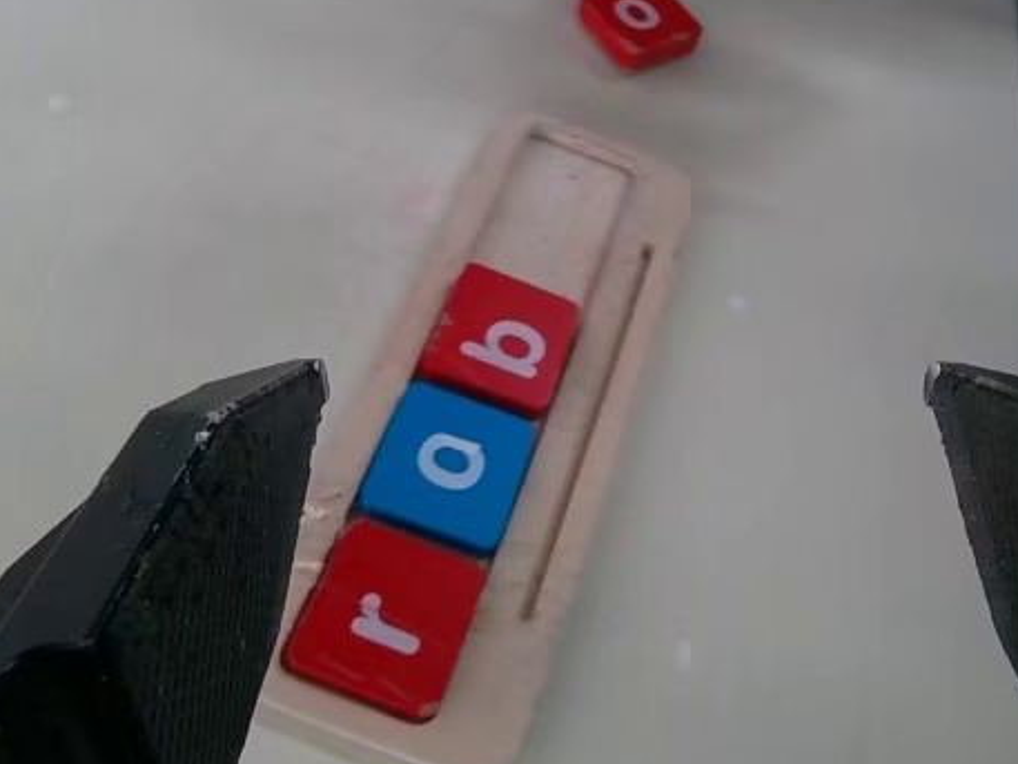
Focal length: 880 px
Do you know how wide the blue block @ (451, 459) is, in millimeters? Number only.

31

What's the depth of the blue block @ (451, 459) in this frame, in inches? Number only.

7.5

